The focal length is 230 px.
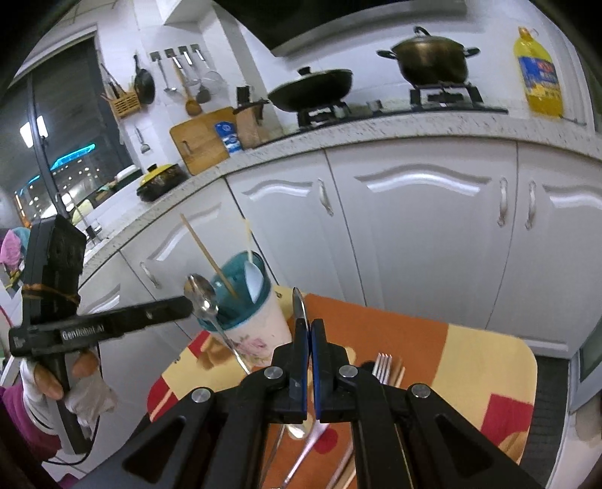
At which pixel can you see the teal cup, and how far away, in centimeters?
[251,320], 27.2 centimeters

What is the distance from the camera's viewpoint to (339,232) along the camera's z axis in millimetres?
676

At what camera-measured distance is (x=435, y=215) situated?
1.502 feet

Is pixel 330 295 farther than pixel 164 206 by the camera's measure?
Yes

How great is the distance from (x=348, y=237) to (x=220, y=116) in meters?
0.94

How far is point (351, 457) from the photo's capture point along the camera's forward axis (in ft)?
0.63

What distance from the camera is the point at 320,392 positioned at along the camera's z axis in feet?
0.24

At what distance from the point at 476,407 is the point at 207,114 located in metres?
1.38

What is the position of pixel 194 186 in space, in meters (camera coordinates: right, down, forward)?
(-0.371, -0.275, 0.694)

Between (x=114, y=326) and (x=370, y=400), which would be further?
(x=114, y=326)

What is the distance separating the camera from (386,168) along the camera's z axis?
45.9cm

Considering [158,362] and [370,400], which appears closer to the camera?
[370,400]

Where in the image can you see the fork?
(380,368)

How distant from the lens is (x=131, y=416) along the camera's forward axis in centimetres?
56.0

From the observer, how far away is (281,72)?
2.921ft

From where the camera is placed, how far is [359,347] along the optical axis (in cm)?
31.4

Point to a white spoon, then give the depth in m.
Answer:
[254,280], 0.323 m

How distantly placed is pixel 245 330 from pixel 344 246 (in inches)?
19.26

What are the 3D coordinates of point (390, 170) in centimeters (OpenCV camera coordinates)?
(19.3, -21.4, 45.7)

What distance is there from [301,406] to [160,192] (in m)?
1.11
